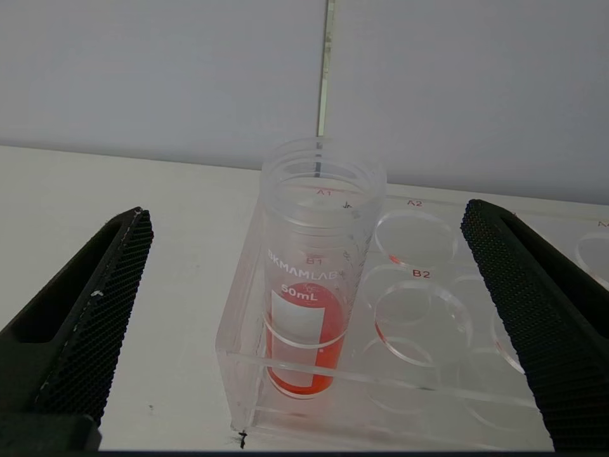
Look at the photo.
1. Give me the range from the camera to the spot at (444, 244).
24 centimetres
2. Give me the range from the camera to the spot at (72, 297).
9 centimetres
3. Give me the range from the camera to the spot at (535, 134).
26 centimetres
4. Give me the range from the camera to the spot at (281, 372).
14 centimetres
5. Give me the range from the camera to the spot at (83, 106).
28 centimetres
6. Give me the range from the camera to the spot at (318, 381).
15 centimetres
